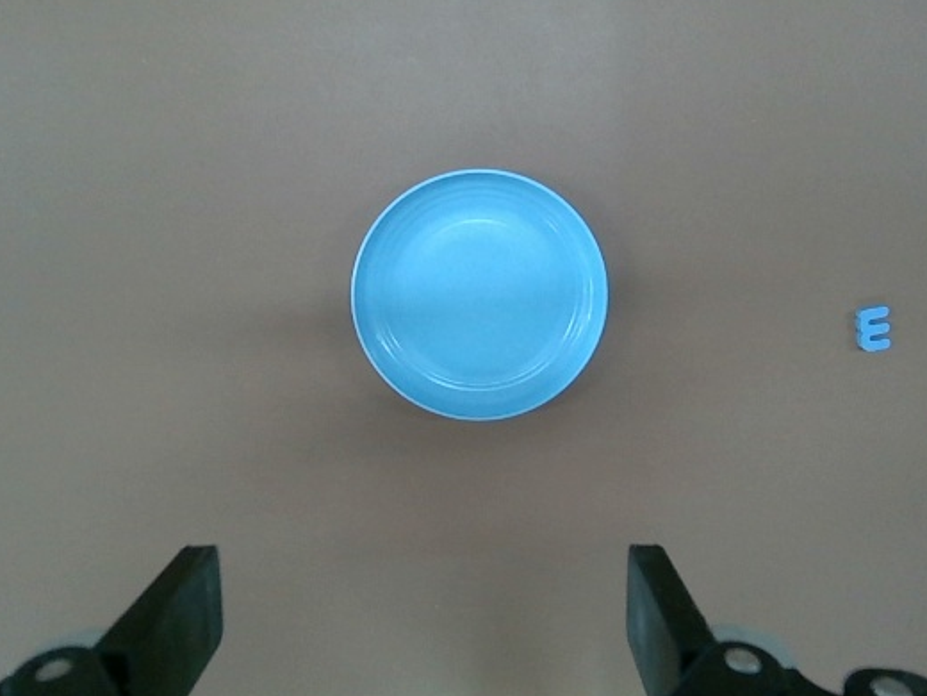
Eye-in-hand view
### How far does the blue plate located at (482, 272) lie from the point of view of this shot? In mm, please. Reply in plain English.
The distance from the camera to the blue plate located at (482, 272) is 547 millimetres.

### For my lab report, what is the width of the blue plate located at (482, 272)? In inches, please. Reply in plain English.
Edge to edge, the blue plate located at (482, 272) spans 7.7 inches.

